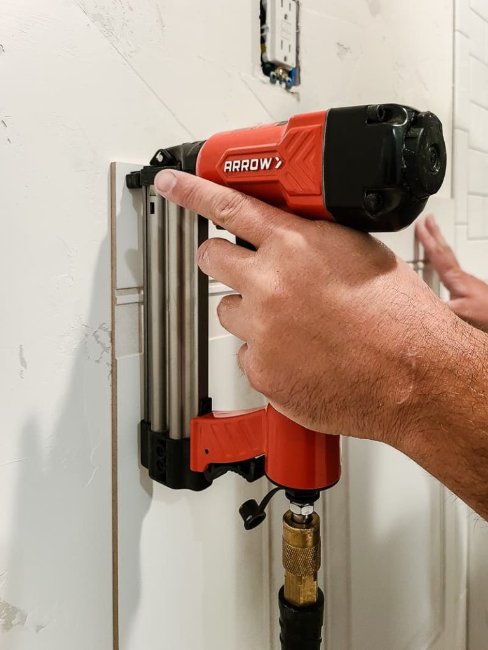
1. closer to camera: the silver metal rail at pixel (x=170, y=317) or the black plastic housing at pixel (x=380, y=165)?
The black plastic housing
2. closer to camera: point (x=127, y=301) or point (x=14, y=48)?
Point (x=14, y=48)
3. closer to camera: the brass air fitting or point (x=234, y=497)?
The brass air fitting
4. How far away from the viewer does point (x=53, y=101) sit in centimeters?
51.1 cm
5. how far the brass air fitting at pixel (x=301, y=557) from the black plastic housing at pixel (x=380, y=165)
[centimeters]
26.2 cm
6. What's the as-the-crow-flies distance from point (x=14, y=48) to the silver metal rail at pixel (x=170, y=317) in centimeters?
19.5 cm
